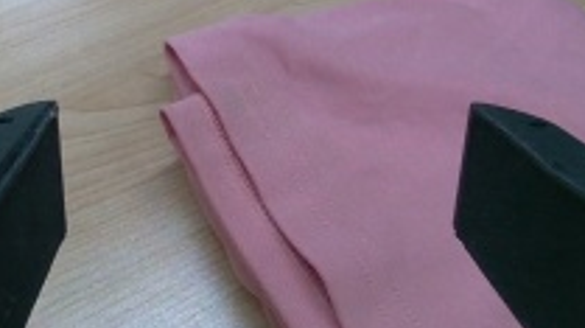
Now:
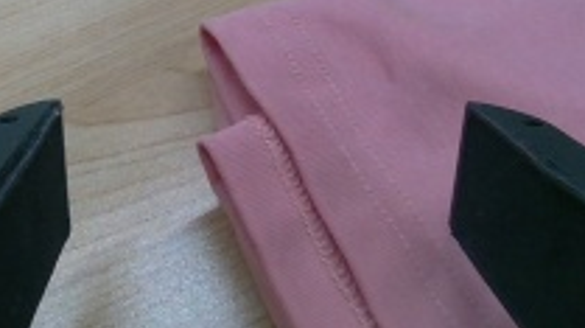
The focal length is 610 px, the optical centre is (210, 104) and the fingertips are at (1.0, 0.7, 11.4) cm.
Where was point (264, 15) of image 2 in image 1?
[206, 33]
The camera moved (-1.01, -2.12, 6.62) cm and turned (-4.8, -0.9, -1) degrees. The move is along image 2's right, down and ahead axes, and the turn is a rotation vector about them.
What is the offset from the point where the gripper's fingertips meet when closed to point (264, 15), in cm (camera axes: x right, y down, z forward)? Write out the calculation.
Match in image 1: (206, 33)
Lens distortion: small
With the camera's turn undone = (206, 33) rotated by (4.8, 0.9, 1) degrees = (217, -19)
Disparity in x = 217 - 264 = -47 px
Pixels from centre = 217 - 210 = 7 px
Depth = (focal length × move right - pixels from centre × move ahead) / disparity = (610 × (-1.01) - 7 × 6.62) / (-47) = (-616.1 - 46.34) / (-47) = -662.44 / (-47) = 14.1 cm
Right of the camera = (x - centre x) × depth / focal length = (264 - 210) × 14.1 / 610 = 1.2 cm
Down from the camera = (y - centre y) × depth / focal length = (15 - 104) × 14.1 / 610 = -2.1 cm
From the fingertips = (right, down, depth) - fingertips = (1.2, -2.1, 14.1) - (1.0, 0.7, 11.4) = (0.2, -2.8, 2.7) cm
Between the fingers? no
